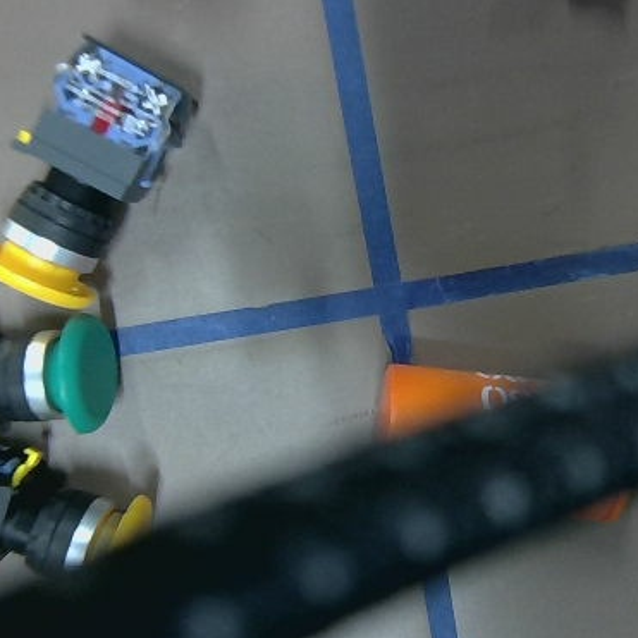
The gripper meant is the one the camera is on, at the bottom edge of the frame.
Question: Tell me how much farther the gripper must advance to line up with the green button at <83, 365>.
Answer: 94 mm

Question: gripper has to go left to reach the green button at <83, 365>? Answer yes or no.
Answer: Yes

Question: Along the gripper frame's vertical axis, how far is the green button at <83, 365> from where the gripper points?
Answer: Up: 36 mm

